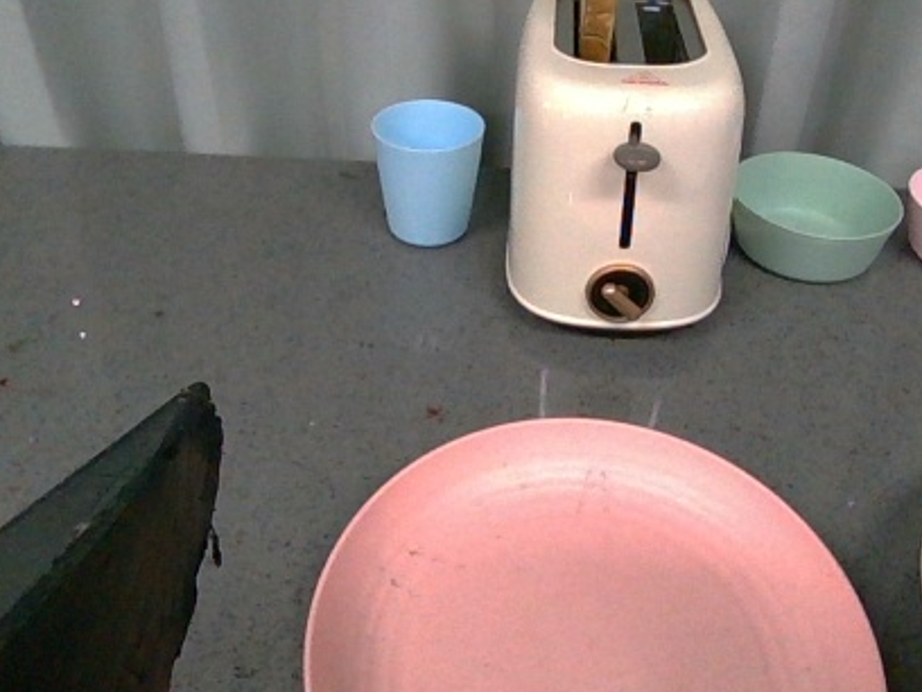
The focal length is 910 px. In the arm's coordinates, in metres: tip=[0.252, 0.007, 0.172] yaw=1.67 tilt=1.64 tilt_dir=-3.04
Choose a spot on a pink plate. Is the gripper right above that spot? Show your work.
Pink plate: pixel (597, 600)
Where the gripper would land: below the image
Offset right in the image ≈ 0.039 m
Offset up in the image ≈ 0.206 m
Image right, in the arm's axes = (cos(yaw), sin(yaw)) = (cos(1.67), sin(1.67)) = (-0.099, 0.995)
Image up, in the arm's axes = (-sin(yaw), cos(yaw)) = (-0.995, -0.099)
Move = offset right * image right + offset up * image up = 0.039 * (-0.099, 0.995) + 0.206 * (-0.995, -0.099) = (-0.209, 0.018) m
Goal = tip + move = (0.252, 0.007) + (-0.209, 0.018) = (0.043, 0.025) m
Distance to move = sqrt((-0.209)^2 + 0.018^2) = 0.210 m
Lined up (within 0.02 m)? 0.210 >= 0.02, so no
